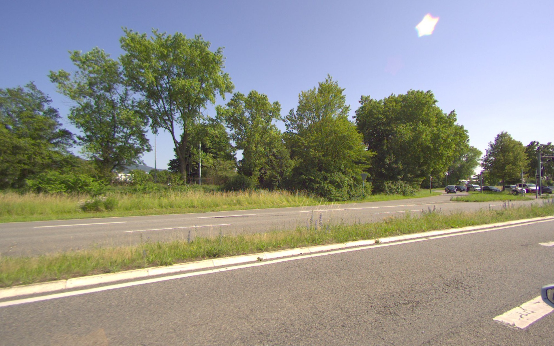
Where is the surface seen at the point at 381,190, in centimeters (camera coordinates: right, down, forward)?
(1382, 201, 3847)

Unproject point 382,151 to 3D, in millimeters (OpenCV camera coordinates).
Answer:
(14809, -3220, 40697)

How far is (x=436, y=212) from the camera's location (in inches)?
404

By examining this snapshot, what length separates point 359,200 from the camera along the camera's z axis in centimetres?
2655

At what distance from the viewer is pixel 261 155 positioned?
3970 cm

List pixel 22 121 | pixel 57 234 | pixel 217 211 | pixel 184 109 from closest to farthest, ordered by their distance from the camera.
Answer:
pixel 57 234
pixel 217 211
pixel 22 121
pixel 184 109

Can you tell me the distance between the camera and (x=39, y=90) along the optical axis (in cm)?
2482

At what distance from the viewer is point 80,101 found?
25562 millimetres

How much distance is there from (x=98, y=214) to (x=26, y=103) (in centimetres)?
1780

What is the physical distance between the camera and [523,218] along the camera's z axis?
433 inches

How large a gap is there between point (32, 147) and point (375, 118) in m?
42.6

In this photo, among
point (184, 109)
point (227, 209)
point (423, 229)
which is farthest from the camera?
point (184, 109)

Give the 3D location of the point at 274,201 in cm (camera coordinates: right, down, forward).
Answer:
(-36, 207, 2278)

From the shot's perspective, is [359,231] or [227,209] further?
[227,209]

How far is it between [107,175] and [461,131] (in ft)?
200

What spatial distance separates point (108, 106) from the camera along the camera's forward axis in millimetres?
26173

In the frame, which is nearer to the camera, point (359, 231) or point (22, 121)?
point (359, 231)

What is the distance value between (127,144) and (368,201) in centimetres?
2529

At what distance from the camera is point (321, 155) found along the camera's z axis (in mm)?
26614

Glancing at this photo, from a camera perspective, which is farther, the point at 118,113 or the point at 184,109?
the point at 184,109

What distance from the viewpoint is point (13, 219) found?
12710 mm

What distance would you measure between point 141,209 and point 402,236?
1510 centimetres

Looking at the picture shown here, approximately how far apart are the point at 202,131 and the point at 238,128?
11.4 metres
